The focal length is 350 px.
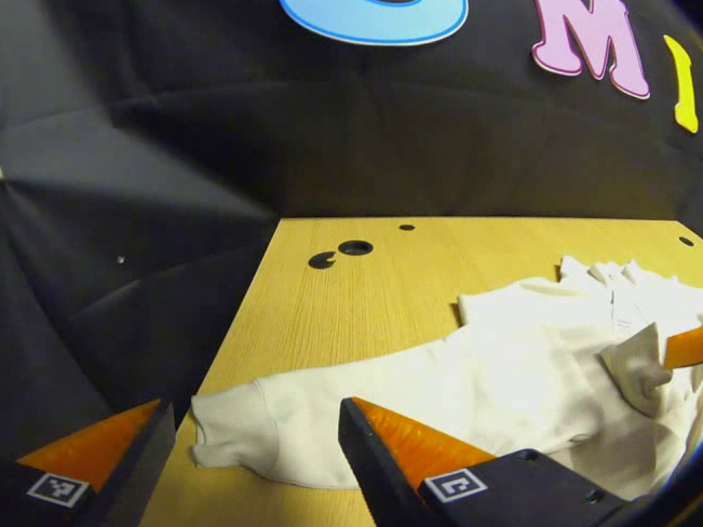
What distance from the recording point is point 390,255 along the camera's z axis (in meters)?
0.49

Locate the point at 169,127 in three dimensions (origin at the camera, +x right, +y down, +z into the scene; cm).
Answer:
(-26.7, -24.1, 43.8)

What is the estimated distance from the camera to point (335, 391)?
0.26m

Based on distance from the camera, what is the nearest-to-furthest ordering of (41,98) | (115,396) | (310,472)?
1. (310,472)
2. (41,98)
3. (115,396)

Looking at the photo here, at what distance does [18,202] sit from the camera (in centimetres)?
33.0

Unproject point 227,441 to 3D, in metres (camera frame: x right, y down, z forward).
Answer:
(-0.078, 0.145, 0.204)

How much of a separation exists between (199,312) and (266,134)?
35.6cm

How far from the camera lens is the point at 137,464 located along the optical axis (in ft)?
0.24

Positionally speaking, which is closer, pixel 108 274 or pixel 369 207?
pixel 108 274

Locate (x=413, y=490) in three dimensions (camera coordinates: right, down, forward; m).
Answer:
(0.023, 0.069, 0.075)

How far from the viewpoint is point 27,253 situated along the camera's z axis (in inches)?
13.85

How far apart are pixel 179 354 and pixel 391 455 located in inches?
21.55

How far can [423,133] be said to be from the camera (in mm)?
528

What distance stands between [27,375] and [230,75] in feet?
1.94

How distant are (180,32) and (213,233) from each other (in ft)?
1.24

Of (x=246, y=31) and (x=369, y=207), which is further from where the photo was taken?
(x=369, y=207)

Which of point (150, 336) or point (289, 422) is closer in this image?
point (289, 422)

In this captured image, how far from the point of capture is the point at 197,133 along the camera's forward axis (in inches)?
17.97

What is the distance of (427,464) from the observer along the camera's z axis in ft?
0.29

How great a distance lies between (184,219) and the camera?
0.51m

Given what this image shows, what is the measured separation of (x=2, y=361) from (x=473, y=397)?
568 mm

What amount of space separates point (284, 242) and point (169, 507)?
0.43 metres

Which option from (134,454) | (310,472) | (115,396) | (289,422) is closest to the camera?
(134,454)
